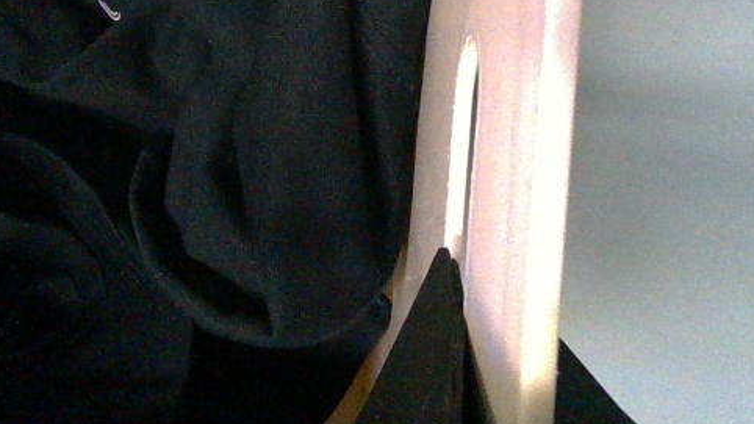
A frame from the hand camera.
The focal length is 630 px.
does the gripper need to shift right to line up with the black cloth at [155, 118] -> no
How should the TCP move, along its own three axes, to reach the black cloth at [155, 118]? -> left: 3.7 in, down: 1.6 in, forward: 4.6 in
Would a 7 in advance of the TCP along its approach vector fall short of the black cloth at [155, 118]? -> no
